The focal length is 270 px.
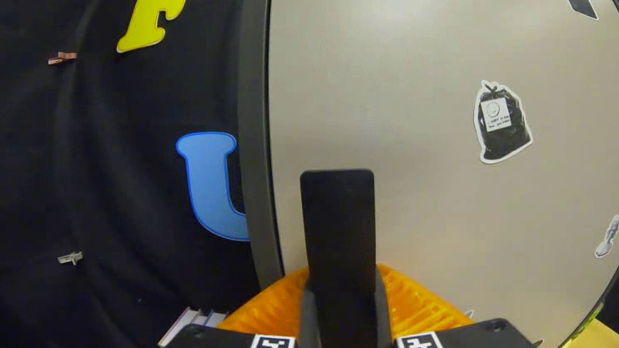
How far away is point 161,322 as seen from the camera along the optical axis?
61.0 cm

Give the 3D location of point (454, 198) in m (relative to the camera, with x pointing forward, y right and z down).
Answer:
(0.130, 0.076, 0.016)

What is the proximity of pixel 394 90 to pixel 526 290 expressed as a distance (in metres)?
0.192

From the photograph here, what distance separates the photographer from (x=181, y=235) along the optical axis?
61.2 cm

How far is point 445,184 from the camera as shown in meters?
0.129

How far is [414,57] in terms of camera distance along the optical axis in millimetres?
119

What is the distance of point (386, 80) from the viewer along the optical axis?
0.123 meters

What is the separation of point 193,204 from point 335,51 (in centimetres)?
58.0

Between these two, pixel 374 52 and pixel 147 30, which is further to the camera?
pixel 147 30

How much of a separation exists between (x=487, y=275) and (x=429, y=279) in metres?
0.042

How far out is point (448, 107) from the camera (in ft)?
0.400

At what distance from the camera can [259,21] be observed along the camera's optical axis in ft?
0.396

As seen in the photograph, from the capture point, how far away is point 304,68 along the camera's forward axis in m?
0.125

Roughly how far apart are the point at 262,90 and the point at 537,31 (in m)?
0.179

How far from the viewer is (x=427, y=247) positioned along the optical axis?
0.136 meters

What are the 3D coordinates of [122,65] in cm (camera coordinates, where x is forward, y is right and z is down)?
(54.6, -51.7, -30.6)

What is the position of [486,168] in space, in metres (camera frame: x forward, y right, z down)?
(0.125, 0.095, -0.002)

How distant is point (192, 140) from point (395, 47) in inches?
22.21

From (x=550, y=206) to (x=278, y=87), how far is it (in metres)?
0.186

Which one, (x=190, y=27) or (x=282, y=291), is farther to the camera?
(x=190, y=27)

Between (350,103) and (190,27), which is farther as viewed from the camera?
(190,27)
